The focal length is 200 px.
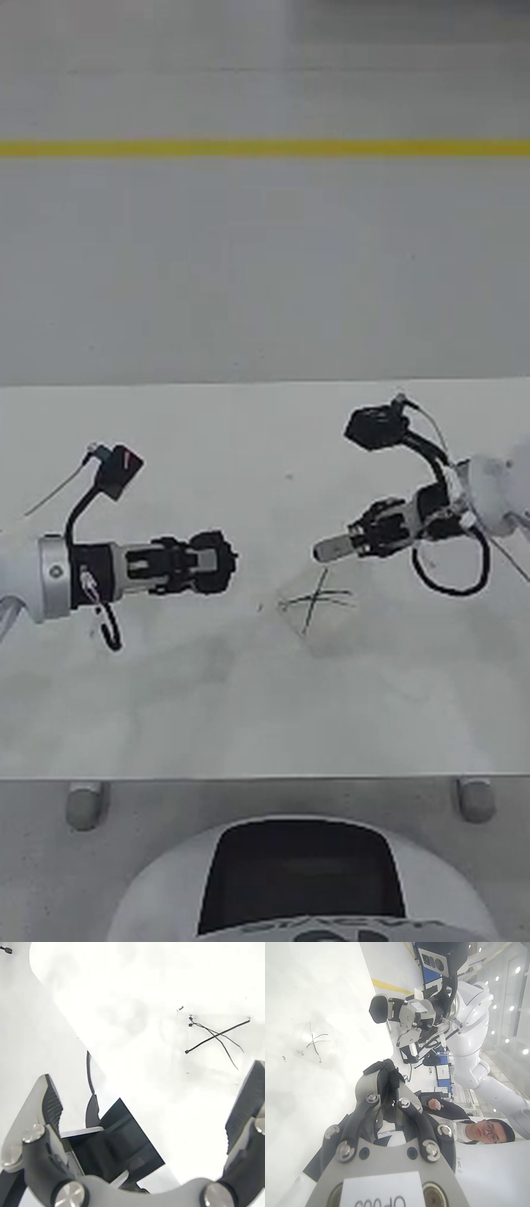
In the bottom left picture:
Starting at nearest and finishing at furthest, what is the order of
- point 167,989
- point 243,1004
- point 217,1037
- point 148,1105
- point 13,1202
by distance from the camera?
1. point 13,1202
2. point 243,1004
3. point 217,1037
4. point 167,989
5. point 148,1105

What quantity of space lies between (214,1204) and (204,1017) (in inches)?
10.20

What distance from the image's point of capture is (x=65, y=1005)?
0.481 metres

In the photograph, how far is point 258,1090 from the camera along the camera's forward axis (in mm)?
80

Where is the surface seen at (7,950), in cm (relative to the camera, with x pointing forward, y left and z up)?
(208.8, 131.3, 131.8)

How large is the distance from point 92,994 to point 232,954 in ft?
0.918

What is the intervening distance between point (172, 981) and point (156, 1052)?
11.7 centimetres

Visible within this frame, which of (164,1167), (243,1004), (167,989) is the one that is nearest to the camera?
(243,1004)

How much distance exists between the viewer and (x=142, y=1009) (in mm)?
339

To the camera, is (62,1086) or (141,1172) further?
(62,1086)

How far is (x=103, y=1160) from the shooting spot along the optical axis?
2.525 feet

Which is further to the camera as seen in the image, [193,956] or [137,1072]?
[137,1072]

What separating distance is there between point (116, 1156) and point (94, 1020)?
0.556 m

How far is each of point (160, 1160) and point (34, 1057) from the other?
5.997ft

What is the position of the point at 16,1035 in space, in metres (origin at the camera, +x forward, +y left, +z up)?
(2.325, 1.316, 0.458)

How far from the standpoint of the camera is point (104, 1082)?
92.6 centimetres

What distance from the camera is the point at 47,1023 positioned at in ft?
6.056

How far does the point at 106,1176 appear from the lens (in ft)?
2.453

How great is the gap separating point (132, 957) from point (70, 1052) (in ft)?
4.712

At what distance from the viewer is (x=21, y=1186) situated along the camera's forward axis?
8.4cm

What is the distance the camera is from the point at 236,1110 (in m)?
0.091

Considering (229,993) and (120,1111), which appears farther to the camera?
(120,1111)

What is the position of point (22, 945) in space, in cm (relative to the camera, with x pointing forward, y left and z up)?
(192.4, 107.4, 127.6)
